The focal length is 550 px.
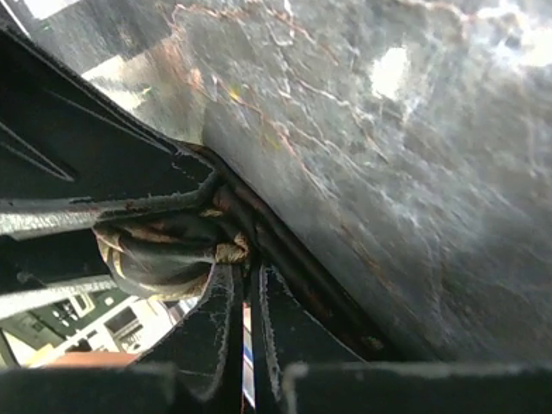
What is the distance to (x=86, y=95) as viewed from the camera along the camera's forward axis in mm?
151

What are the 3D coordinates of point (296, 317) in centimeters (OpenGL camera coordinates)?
(0.4, -2.0, -10.0)

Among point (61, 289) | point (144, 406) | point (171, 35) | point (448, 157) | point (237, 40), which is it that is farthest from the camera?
point (61, 289)

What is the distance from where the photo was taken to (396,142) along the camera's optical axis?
68 mm

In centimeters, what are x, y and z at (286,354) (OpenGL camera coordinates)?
(0.2, -2.2, -8.4)

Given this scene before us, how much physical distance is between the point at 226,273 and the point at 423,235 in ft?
0.20

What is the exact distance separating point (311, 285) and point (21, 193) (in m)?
0.08

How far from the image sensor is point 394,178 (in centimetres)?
7.3

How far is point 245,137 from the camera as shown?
11.7cm

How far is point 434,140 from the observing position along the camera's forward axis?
0.198 feet

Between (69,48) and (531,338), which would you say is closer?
(531,338)

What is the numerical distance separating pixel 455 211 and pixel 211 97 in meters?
0.07

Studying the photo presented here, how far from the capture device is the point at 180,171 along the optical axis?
14.5 centimetres

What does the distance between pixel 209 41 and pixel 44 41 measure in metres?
0.31

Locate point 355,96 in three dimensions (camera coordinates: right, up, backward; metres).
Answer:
(0.010, 0.014, -0.069)

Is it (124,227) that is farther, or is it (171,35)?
(124,227)

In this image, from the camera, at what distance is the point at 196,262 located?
5.87 inches

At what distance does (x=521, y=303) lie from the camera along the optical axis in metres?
0.07

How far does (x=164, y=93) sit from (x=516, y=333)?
4.64 inches

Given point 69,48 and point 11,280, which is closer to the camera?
point 11,280

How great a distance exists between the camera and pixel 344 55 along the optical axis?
65 mm

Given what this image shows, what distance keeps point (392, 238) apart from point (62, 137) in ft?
0.33

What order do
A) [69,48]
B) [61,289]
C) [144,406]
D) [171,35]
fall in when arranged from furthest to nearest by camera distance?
[69,48]
[61,289]
[171,35]
[144,406]
